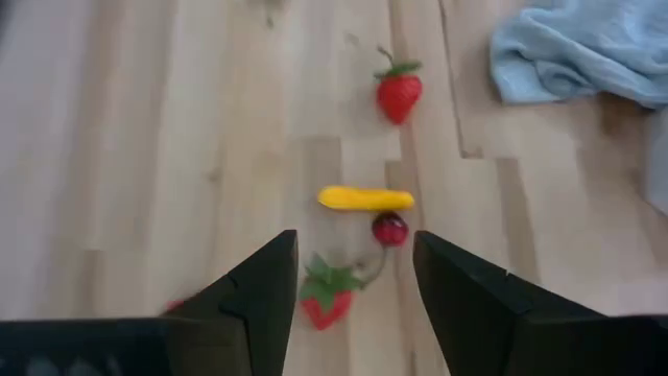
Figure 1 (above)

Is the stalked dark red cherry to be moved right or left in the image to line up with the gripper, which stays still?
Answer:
left
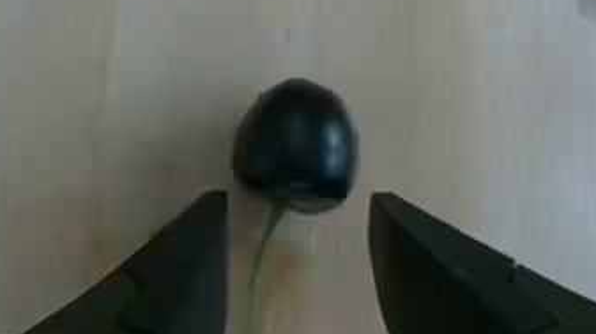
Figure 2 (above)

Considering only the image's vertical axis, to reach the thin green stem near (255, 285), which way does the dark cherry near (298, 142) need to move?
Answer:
down
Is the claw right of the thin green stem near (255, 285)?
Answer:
Yes
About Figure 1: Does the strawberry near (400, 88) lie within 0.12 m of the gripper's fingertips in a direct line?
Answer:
No
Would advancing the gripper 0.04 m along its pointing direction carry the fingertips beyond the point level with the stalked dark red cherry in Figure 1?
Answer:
No
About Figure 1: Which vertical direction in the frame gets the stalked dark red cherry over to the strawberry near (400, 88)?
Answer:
up
